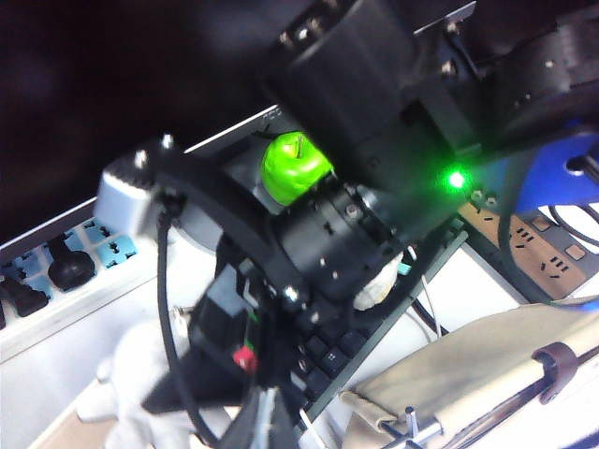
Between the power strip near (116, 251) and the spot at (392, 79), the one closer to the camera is the spot at (392, 79).
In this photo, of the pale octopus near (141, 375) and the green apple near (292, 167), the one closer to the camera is the pale octopus.
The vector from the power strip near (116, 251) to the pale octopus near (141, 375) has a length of 245 millimeters.
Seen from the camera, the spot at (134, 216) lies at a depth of 175 millimeters.
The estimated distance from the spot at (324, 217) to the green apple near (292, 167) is 244 millimeters.
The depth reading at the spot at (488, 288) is 437 millimeters.
